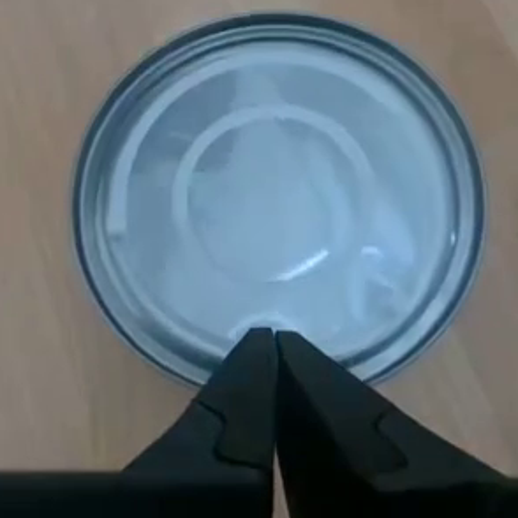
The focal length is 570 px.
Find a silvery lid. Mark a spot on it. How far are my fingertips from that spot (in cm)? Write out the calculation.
Where the fingertips would meet: at (282, 350), depth ≈ 10.9 cm
Silvery lid: at (279, 198), depth ≈ 11.6 cm
Ahead = object depth - fingertip depth = 11.6 - 10.9 = 0.7 cm
Right of the fingertips ≈ 0.0 cm
Down from the fingertips ≈ -3.0 cm
Total distance = √(ahead² + right² + down²) = √(0.7² + 0.0² + (-3.0)²) = 3.1 cm
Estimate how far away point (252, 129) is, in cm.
11.7
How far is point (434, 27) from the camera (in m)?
0.156
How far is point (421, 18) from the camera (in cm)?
15.7
